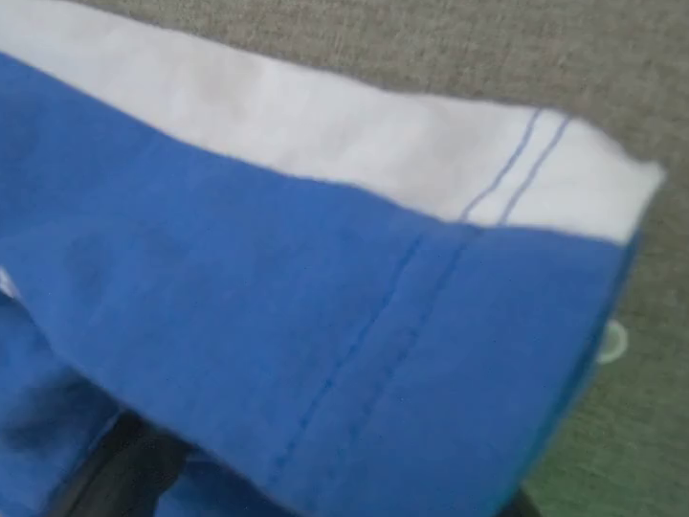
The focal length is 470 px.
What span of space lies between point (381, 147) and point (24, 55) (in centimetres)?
9.5

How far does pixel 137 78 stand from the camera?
0.107 m

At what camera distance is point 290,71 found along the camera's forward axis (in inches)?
4.00

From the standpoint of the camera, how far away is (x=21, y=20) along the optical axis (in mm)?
115

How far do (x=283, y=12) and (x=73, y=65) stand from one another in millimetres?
53

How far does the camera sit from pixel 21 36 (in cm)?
11.4

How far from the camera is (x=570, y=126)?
0.302ft

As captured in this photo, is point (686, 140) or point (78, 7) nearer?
point (686, 140)

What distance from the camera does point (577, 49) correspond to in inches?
3.70

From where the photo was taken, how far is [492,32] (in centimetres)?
9.7

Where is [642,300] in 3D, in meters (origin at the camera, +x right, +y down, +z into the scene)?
(0.053, 0.008, 0.089)

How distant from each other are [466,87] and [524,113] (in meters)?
0.012

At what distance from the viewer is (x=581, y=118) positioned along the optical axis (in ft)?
0.304

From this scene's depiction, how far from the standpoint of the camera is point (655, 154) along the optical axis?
0.091m

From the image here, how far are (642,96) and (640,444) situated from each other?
0.207 feet

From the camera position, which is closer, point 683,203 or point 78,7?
point 683,203

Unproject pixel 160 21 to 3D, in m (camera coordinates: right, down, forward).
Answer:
(-0.043, -0.055, 0.109)

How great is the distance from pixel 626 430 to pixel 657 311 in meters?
0.022

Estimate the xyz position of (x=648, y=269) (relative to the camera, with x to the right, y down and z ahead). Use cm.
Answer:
(5.4, 0.2, 8.9)

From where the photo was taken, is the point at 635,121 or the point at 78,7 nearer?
the point at 635,121
